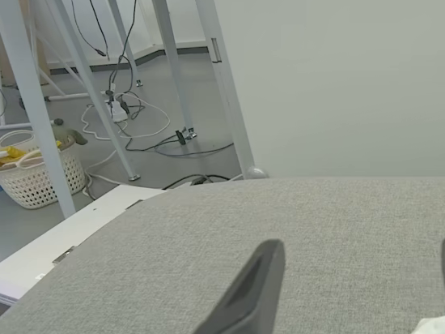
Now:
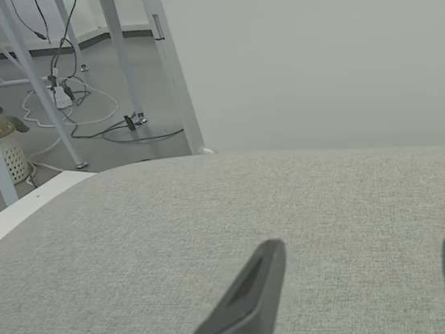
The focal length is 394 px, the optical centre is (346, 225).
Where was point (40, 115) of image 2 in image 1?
[97, 128]
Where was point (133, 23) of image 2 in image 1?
[187, 40]
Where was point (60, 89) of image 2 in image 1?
[116, 103]
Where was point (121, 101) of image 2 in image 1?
[173, 116]
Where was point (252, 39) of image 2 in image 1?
[308, 61]
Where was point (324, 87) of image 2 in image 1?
[379, 110]
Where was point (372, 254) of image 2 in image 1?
out of view
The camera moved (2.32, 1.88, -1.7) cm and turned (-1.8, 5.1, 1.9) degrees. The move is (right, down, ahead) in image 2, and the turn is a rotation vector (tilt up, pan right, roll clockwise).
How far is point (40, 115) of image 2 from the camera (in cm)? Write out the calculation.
In image 1: (97, 128)
Lens distortion: too large to triangulate
Estimated depth: about 162.9 cm
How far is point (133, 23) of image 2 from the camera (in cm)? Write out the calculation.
In image 1: (187, 40)
Lens distortion: small
Corrected for the turn = (187, 40) rotated by (1.8, -5.1, -1.9) degrees = (135, 23)
Disparity in x = 135 - 133 = 2 px, too small to triangulate
Estimated depth: about 261.5 cm
